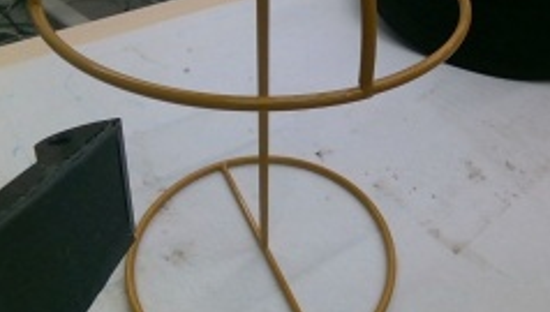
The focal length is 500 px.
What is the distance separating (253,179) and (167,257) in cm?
8.1

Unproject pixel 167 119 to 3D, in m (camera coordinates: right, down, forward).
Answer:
(-0.084, -0.030, 0.405)

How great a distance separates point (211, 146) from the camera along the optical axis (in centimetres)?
38.3

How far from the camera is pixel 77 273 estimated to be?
3.14 inches

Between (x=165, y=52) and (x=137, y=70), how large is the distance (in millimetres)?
36

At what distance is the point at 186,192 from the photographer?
0.349 metres

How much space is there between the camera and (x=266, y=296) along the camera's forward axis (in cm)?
29.3

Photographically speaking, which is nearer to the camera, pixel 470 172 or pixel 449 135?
pixel 470 172

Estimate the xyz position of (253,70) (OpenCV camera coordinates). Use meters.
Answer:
(-0.019, -0.078, 0.457)

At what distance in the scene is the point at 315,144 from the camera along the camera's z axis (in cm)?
38.5

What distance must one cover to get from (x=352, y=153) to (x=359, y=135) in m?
0.022

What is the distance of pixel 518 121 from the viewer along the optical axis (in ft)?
1.337

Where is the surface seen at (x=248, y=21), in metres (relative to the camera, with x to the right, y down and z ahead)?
(-0.027, -0.141, 0.520)

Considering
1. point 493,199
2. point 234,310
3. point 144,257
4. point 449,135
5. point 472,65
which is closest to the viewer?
point 234,310

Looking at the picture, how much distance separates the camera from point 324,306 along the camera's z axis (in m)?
0.288

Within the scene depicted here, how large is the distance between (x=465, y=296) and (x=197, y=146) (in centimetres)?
21.2

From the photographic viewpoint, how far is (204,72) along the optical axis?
1.487 feet

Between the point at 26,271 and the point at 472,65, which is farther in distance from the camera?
the point at 472,65

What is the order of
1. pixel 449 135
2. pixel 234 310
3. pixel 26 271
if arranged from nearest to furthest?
pixel 26 271 < pixel 234 310 < pixel 449 135

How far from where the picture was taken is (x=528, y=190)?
1.148 feet

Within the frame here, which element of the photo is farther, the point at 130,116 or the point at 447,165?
the point at 130,116

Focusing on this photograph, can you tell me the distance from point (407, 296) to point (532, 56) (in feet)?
0.936

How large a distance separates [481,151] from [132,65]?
31.0 centimetres
